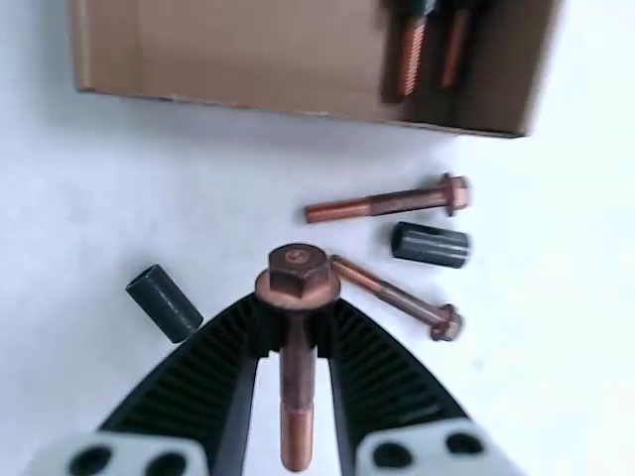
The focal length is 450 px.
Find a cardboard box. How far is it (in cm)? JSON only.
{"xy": [198, 51], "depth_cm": 20.0}
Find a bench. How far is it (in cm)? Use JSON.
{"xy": [90, 208], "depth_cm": 21.2}
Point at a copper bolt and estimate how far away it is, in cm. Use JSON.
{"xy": [297, 284], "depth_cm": 11.7}
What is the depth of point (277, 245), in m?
0.225
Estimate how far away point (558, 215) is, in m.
0.239
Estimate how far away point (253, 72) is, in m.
0.205
